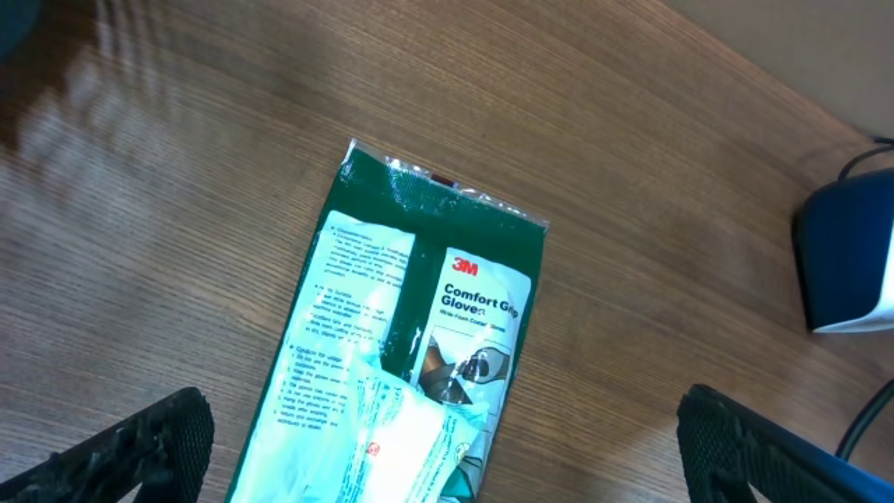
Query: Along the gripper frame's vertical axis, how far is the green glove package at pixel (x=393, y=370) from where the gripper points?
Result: down: 9.2 centimeters
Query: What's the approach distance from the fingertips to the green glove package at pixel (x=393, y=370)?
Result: 12.0 centimeters
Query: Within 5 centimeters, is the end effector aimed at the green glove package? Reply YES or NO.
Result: NO
